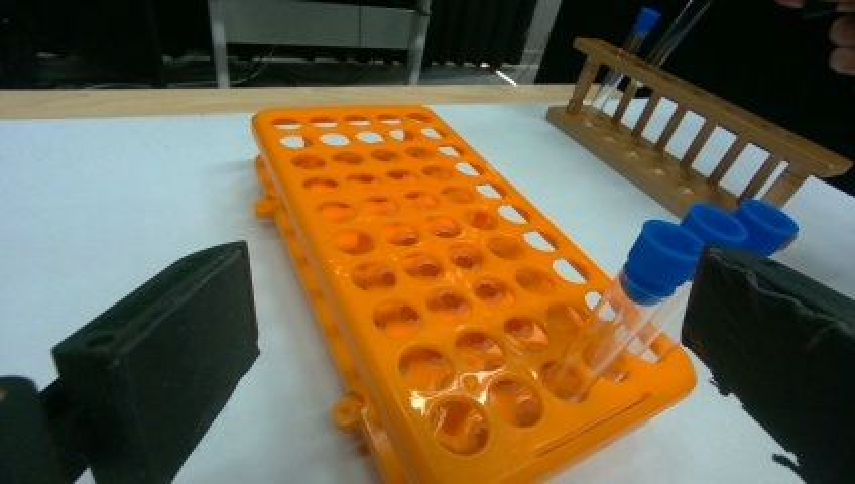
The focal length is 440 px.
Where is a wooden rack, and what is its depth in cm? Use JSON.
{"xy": [664, 174], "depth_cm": 39.5}
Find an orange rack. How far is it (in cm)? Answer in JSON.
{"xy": [452, 287], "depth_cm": 18.1}
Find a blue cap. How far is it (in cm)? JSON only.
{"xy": [773, 228], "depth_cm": 12.7}
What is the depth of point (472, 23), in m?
2.407
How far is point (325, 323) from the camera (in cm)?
19.0
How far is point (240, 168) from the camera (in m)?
0.300
